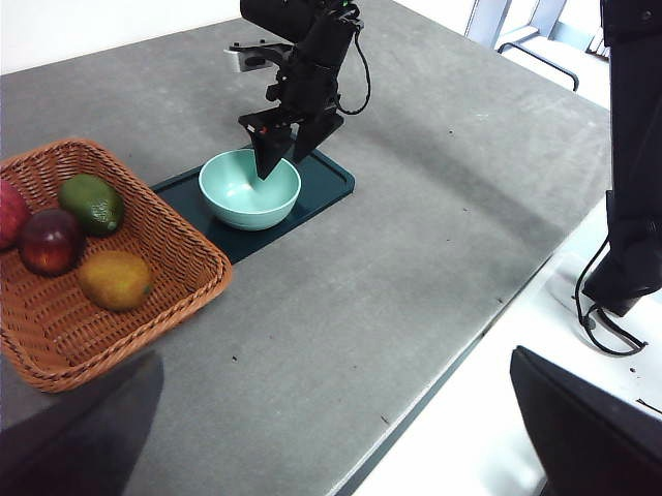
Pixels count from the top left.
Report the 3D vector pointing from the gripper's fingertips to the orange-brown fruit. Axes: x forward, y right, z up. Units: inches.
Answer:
[12.7, -8.4, 0.0]
